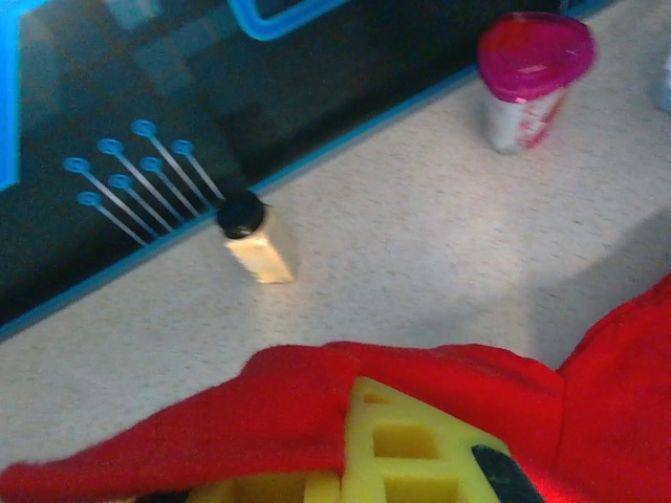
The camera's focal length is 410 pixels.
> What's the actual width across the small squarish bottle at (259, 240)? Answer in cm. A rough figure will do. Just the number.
5
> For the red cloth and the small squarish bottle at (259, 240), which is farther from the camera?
small squarish bottle
